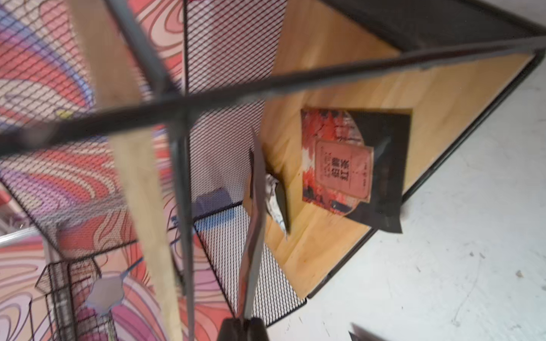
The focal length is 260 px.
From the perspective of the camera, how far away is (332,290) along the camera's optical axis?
0.276 meters

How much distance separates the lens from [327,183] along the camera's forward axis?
217 mm

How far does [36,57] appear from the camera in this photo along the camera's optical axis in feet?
1.287

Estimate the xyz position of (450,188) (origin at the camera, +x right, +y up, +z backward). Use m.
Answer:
(0.104, -0.011, -0.161)

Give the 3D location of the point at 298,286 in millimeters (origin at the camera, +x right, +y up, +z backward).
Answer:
(29, -131, -304)

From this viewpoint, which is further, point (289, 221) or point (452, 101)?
point (289, 221)

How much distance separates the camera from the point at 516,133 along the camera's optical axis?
133 mm

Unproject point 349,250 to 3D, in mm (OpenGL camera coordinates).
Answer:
(65, -65, -224)

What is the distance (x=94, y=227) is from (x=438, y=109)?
833mm

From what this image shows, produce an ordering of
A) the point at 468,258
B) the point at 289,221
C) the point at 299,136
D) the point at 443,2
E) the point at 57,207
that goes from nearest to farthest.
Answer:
1. the point at 443,2
2. the point at 468,258
3. the point at 299,136
4. the point at 289,221
5. the point at 57,207

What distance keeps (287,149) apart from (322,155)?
0.180 feet

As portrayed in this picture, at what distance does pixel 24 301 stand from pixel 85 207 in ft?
0.813

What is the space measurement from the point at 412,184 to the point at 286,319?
0.314 meters

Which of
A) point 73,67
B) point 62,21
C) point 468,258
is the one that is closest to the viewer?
point 468,258

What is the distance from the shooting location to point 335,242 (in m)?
0.234

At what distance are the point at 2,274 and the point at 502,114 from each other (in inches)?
36.48

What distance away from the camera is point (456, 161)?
0.509ft

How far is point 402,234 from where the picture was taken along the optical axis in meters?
0.193

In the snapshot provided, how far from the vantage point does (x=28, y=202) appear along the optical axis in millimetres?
586

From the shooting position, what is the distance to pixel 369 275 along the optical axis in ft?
0.747

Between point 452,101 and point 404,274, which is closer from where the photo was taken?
point 452,101

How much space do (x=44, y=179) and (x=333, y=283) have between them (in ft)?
2.247

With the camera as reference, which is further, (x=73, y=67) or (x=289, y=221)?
(x=73, y=67)
